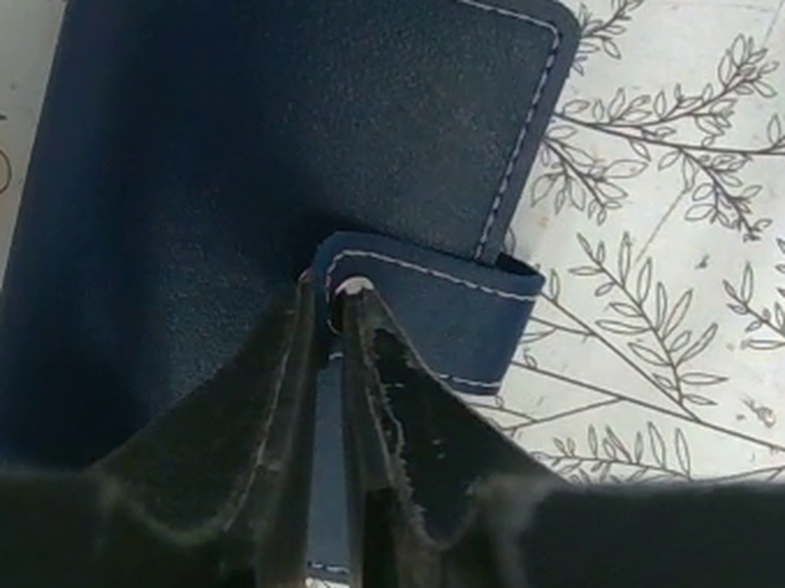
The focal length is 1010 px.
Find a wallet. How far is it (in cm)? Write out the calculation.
Position in the image: (299, 91)
Edge pixels: (29, 170), (541, 279)
Apparent size = sqrt((541 - 29)^2 + (279 - 170)^2) = 523 px
Actual size ≈ 8.2 cm
Depth = focal length * actual size / apparent size = 1010 * 8.2 / 523 = 15.8 cm
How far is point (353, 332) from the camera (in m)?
0.13
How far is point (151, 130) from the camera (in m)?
0.15
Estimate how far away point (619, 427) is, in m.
0.18
